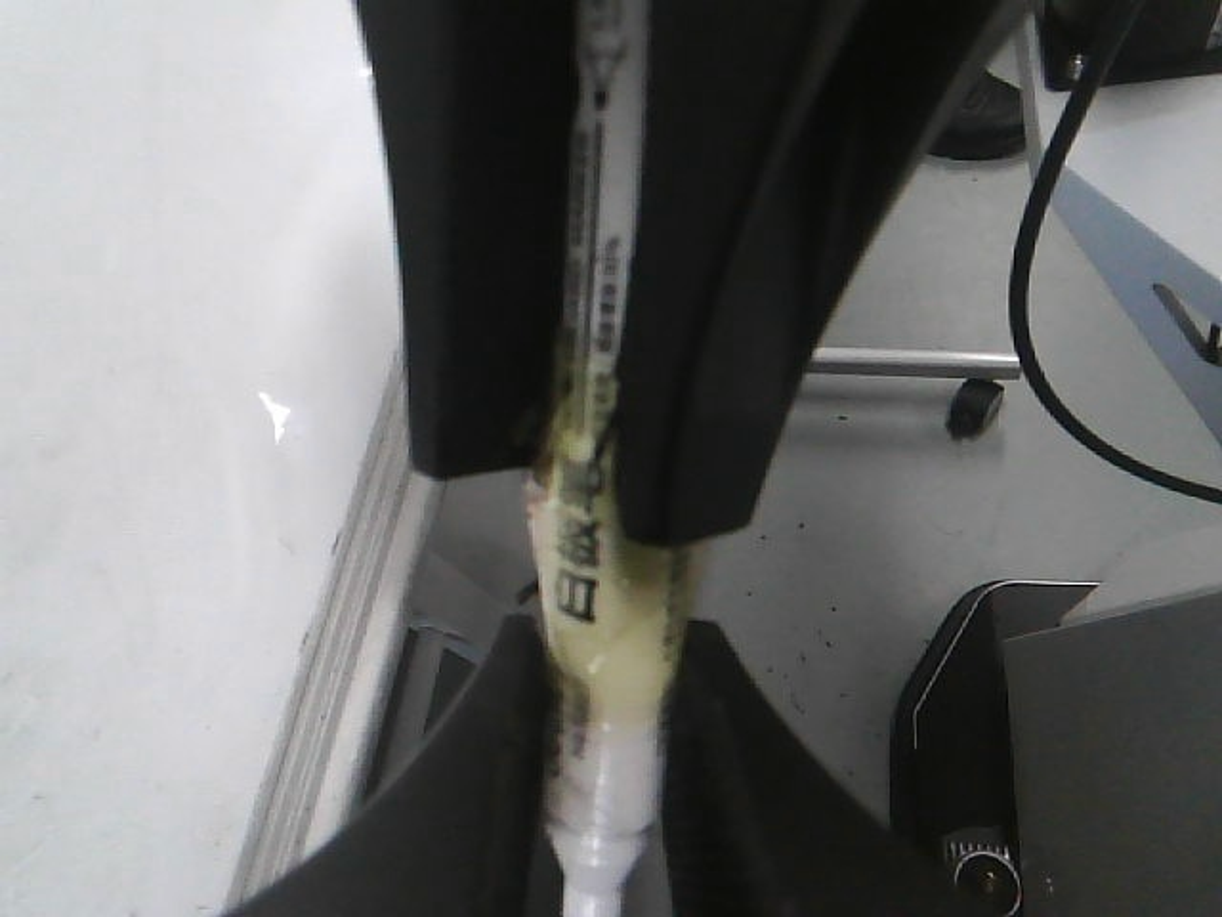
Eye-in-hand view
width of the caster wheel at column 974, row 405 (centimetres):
4.7
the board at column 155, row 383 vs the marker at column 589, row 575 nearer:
marker
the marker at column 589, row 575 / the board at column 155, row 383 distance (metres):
0.142
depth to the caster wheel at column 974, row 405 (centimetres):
97.1
